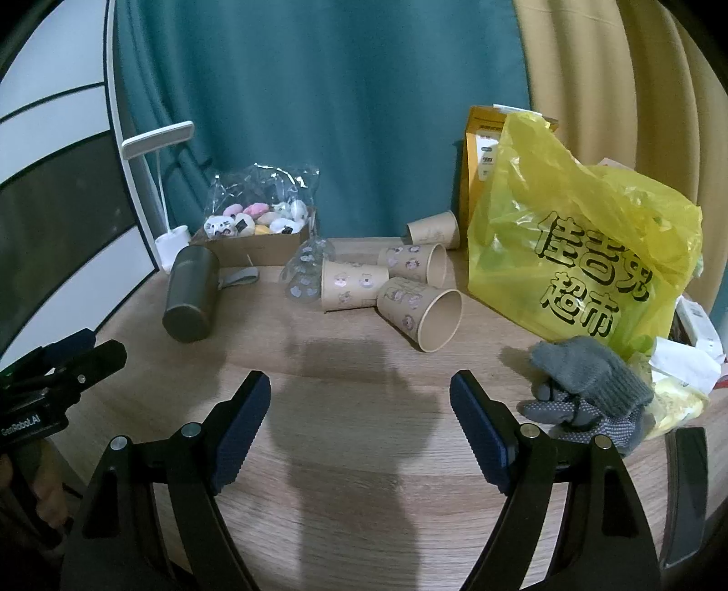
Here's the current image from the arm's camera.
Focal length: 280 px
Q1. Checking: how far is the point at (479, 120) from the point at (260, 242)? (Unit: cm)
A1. 40.6

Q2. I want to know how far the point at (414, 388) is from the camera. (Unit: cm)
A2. 26.6

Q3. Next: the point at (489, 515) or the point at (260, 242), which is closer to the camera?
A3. point at (489, 515)

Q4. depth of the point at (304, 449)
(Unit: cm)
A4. 22.2

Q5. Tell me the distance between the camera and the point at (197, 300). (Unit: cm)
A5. 32.9

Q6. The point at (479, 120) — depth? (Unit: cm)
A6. 31.1

